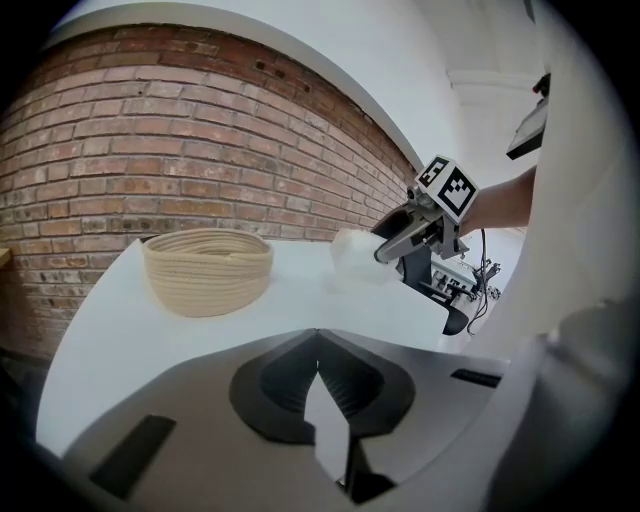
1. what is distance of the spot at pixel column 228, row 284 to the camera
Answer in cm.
It's roughly 18.5cm from the lens.
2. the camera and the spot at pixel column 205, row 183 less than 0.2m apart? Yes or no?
No
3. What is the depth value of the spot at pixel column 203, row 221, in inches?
Maybe 15.9in.
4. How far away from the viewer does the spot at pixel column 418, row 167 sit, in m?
Estimated at 0.917m.
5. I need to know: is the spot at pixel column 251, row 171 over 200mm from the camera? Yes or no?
Yes
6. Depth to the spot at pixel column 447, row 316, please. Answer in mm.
I'd say 343mm.
